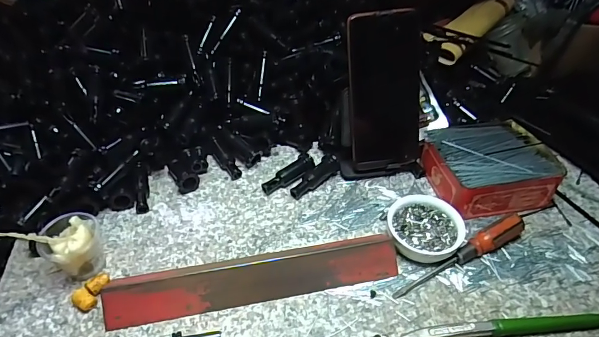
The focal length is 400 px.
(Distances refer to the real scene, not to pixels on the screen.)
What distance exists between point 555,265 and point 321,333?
24.0 centimetres

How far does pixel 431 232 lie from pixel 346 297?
0.110 m

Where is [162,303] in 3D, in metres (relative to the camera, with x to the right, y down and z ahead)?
(-0.118, 0.117, 0.350)

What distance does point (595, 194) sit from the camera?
46.5cm

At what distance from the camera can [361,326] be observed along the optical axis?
34.6 centimetres

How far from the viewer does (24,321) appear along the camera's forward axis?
1.145ft

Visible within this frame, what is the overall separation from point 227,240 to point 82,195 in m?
0.158

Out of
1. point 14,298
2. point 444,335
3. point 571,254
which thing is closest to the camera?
point 444,335

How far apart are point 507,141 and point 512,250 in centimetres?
13.6

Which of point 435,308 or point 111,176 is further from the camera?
point 111,176

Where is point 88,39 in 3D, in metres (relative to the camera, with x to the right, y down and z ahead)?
(-0.246, -0.151, 0.473)

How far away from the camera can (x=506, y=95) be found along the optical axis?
1.931ft

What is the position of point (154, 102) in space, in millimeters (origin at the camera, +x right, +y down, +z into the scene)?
(-174, -79, 486)

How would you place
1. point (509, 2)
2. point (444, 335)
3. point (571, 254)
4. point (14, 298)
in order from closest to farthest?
point (444, 335), point (14, 298), point (571, 254), point (509, 2)

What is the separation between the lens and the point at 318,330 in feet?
1.124

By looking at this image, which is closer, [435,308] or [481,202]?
[435,308]

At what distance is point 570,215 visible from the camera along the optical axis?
1.454 ft

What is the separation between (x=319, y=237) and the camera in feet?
1.364

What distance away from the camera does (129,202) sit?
0.437m

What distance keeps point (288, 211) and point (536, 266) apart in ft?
0.825

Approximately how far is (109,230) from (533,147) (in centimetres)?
47.5

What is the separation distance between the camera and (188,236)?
416mm
